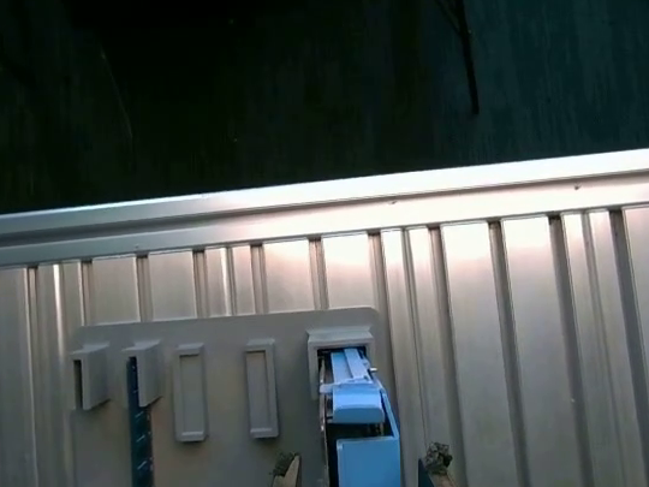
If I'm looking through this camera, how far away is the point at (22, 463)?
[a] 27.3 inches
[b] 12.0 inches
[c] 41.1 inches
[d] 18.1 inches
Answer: [b] 12.0 inches
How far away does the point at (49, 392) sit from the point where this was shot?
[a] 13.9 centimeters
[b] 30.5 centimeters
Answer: [b] 30.5 centimeters
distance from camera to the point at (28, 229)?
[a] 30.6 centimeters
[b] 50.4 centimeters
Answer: [a] 30.6 centimeters
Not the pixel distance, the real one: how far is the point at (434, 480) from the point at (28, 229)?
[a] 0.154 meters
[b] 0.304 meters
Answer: [b] 0.304 meters
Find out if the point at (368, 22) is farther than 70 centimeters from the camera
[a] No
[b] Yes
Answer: [b] Yes
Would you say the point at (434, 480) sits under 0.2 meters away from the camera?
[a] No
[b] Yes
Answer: [b] Yes
